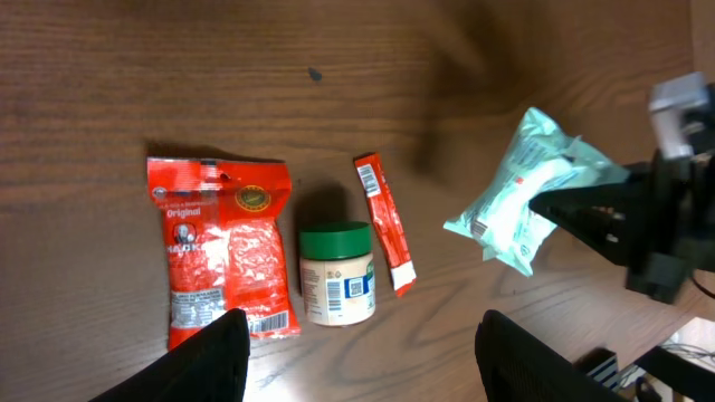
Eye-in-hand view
If we moved the thin red crinkly packet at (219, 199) instead of the camera, which way sideways would it need to go to be horizontally centred in the photo? Right
The barcode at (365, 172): which way does the thin red crinkly packet have to move to get there, right or left? Right
